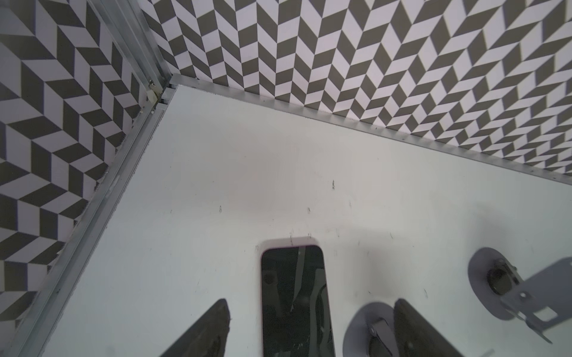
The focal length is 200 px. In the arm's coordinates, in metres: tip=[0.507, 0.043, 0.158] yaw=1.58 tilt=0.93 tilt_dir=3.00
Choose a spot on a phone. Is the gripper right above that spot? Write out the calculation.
Phone: at (294, 293)
Spot straight below the gripper: (276, 297)
Error right in the image ≈ 0.019 m
Error up in the image ≈ 0.003 m
Image right, in the arm's axes = (cos(yaw), sin(yaw)) = (cos(1.58), sin(1.58)) = (-0.009, 1.000)
Image up, in the arm's axes = (-sin(yaw), cos(yaw)) = (-1.000, -0.009)
Move = error right × image right + error up × image up = 0.019 × (-0.009, 1.000) + 0.003 × (-1.000, -0.009) = (-0.003, 0.019) m
Target = tip + move = (0.507, 0.043) + (-0.003, 0.019) = (0.504, 0.062) m
Length of the move = √((-0.003)² + 0.019²) = 0.019 m
Lined up (within 0.02 m)? 0.019 < 0.02, so yes
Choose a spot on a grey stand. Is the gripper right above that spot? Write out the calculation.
Grey stand: at (357, 321)
Spot straight below the gripper: (276, 297)
Error right in the image ≈ 0.093 m
Error up in the image ≈ -0.023 m
Image right, in the arm's axes = (cos(yaw), sin(yaw)) = (cos(1.58), sin(1.58)) = (-0.009, 1.000)
Image up, in the arm's axes = (-sin(yaw), cos(yaw)) = (-1.000, -0.009)
Move = error right × image right + error up × image up = 0.093 × (-0.009, 1.000) + (-0.023) × (-1.000, -0.009) = (0.022, 0.093) m
Target = tip + move = (0.507, 0.043) + (0.022, 0.093) = (0.529, 0.136) m
Length of the move = √(0.022² + 0.093²) = 0.096 m
Lined up (within 0.02 m)? 0.096 ≥ 0.02, so no
